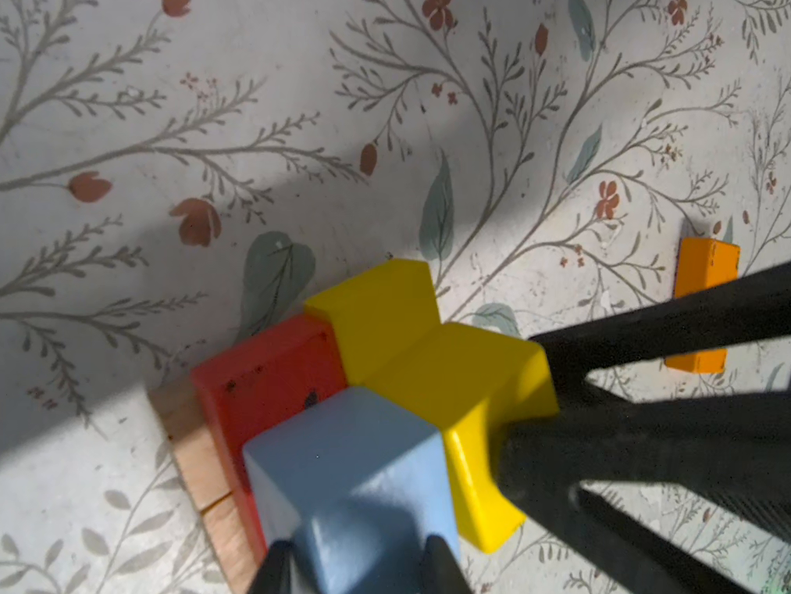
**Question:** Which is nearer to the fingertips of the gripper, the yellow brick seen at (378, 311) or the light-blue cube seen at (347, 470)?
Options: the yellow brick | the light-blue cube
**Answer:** the light-blue cube

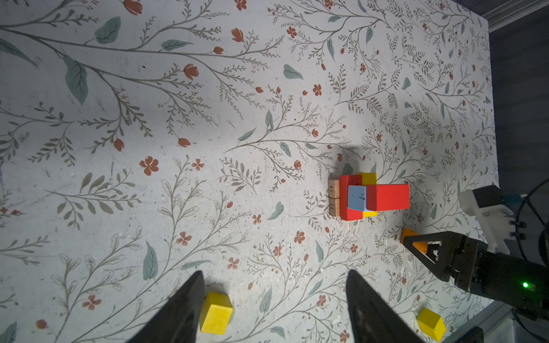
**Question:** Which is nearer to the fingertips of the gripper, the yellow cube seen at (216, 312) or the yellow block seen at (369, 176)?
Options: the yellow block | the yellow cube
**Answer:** the yellow cube

